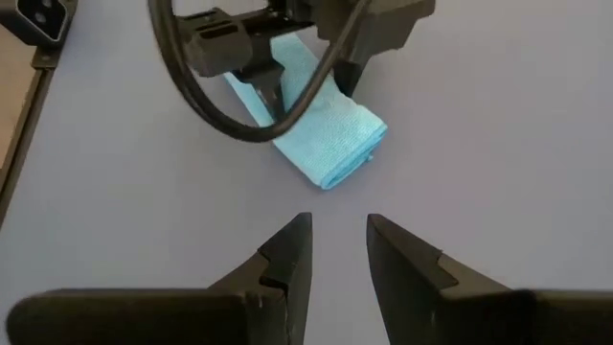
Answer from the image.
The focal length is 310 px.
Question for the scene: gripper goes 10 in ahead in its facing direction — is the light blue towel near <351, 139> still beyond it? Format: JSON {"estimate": false}
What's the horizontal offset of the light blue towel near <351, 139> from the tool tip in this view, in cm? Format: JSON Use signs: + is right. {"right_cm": 2.3}
